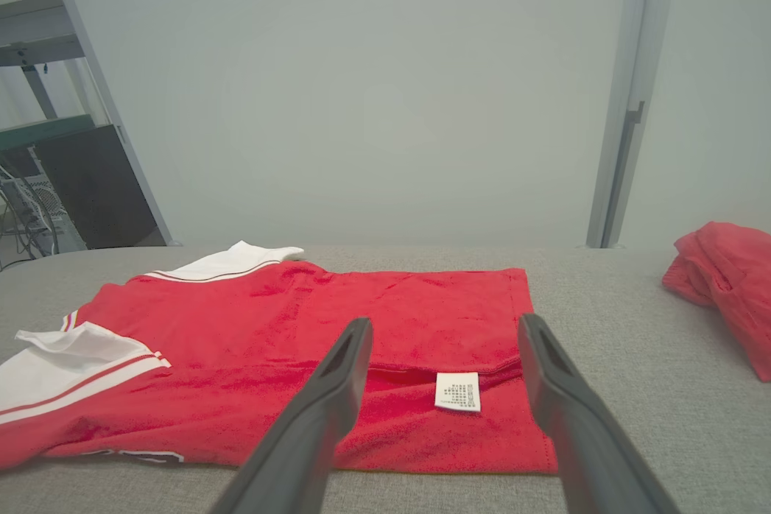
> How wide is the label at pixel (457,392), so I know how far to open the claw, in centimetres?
I'd estimate 2.6 cm.
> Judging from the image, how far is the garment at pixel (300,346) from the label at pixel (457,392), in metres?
Around 0.134 m.
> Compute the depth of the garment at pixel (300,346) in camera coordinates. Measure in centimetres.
It's about 27.9 cm away.
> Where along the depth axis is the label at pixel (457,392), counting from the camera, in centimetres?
It's 21.6 cm away.
